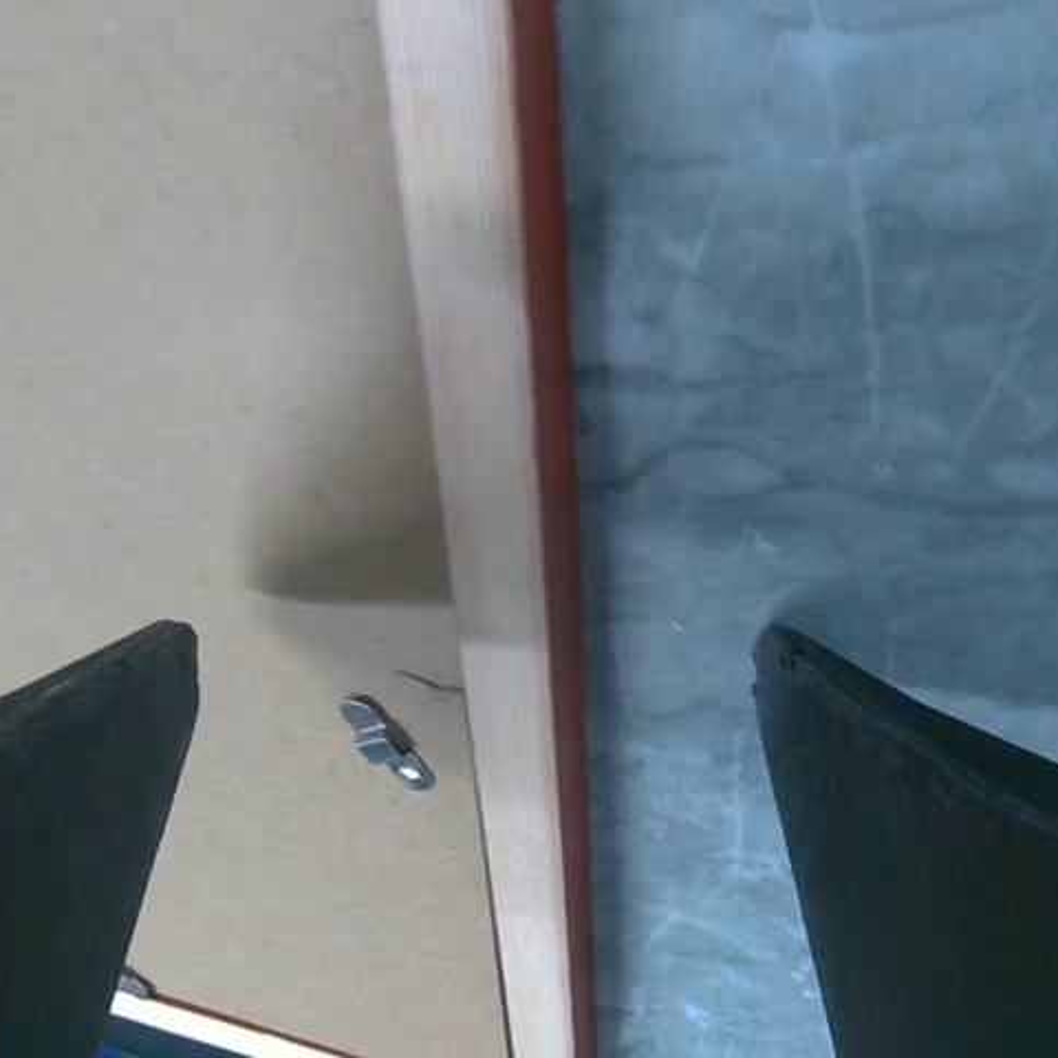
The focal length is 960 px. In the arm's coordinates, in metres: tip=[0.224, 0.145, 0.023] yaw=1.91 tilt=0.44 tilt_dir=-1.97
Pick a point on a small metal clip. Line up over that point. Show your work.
Small metal clip: pixel (384, 748)
Going straight down, the gripper lands at: (483, 626)
Offset right in the image ~ -0.022 m
Offset up in the image ~ -0.039 m
Image right, in the arm's axes = (cos(yaw), sin(yaw)) = (cos(1.91), sin(1.91)) = (-0.333, 0.943)
Image up, in the arm's axes = (-sin(yaw), cos(yaw)) = (-0.943, -0.333)
Move = offset right * image right + offset up * image up = -0.022 * (-0.333, 0.943) + (-0.039) * (-0.943, -0.333) = (0.044, -0.008) m
Target = tip + move = (0.224, 0.145) + (0.044, -0.008) = (0.268, 0.137) m
Length of the move = sqrt(0.044**2 + (-0.008)**2) = 0.045 m
Lined up before moving (within 0.02 m)? 0.045 >= 0.02, so no
